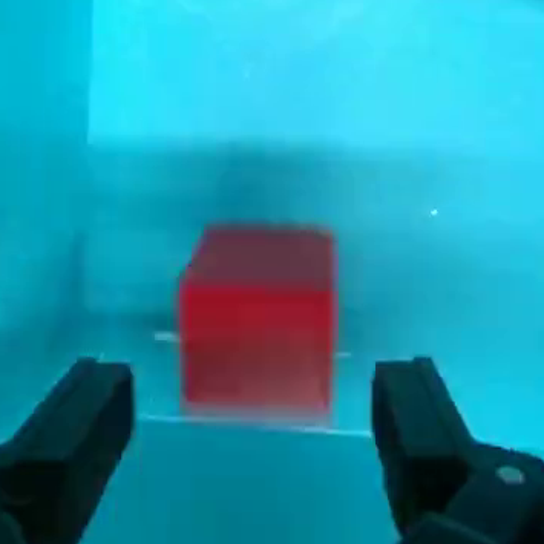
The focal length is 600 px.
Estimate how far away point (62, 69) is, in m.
0.214
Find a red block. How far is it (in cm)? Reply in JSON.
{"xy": [256, 287], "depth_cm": 17.8}
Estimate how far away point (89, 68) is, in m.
0.236
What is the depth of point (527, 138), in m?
0.250
